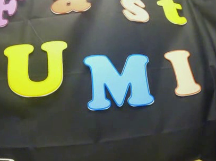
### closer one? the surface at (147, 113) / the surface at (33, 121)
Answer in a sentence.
That's the surface at (33, 121).

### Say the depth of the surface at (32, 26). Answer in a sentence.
It's about 78.7 cm away.

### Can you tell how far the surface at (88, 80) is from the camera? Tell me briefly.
Roughly 77.2 cm from the viewpoint.

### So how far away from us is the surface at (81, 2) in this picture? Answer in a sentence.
Its depth is about 89.1 cm.

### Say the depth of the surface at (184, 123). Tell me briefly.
Close to 80.4 cm.

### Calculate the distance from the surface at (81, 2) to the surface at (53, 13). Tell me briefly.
About 18.5 cm, straight-line.

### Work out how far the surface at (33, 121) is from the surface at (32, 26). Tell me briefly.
Approximately 55.2 cm.

